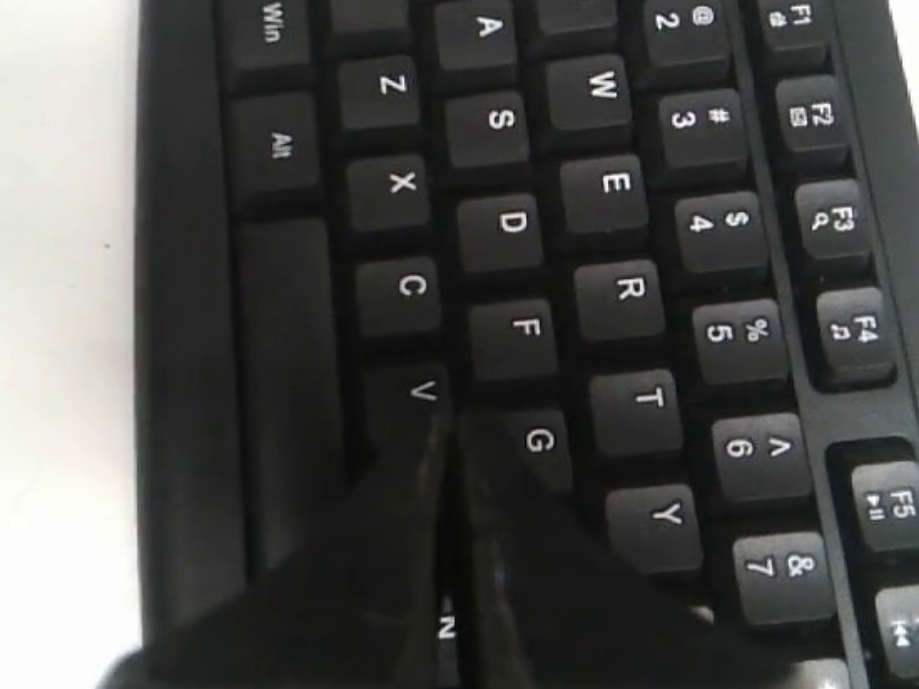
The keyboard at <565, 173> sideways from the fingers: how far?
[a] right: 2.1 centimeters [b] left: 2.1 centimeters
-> a
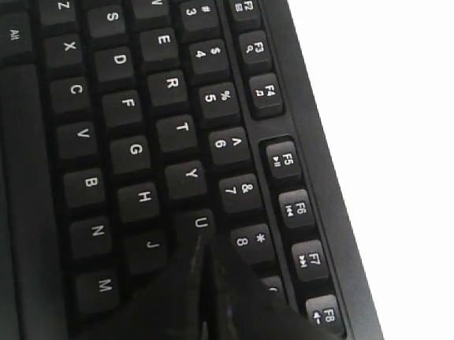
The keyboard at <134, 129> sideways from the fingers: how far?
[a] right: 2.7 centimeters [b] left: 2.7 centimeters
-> b
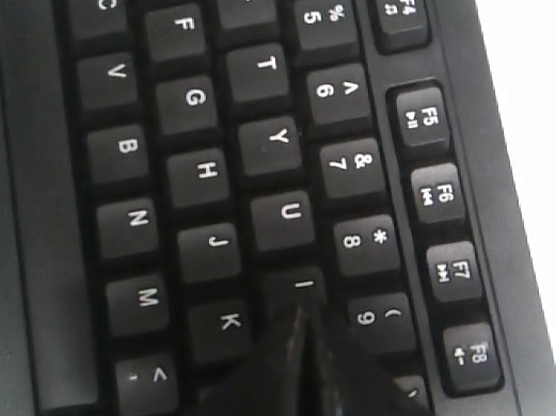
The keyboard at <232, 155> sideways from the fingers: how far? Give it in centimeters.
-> Left: 1.9 centimeters
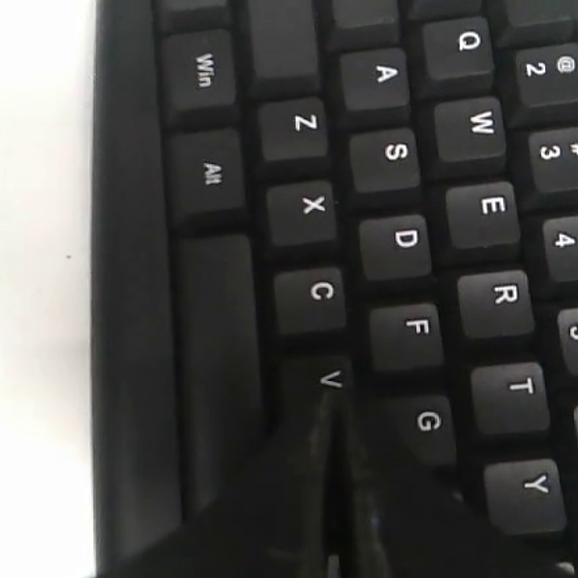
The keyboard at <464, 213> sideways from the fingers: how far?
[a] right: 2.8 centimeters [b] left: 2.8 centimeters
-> a
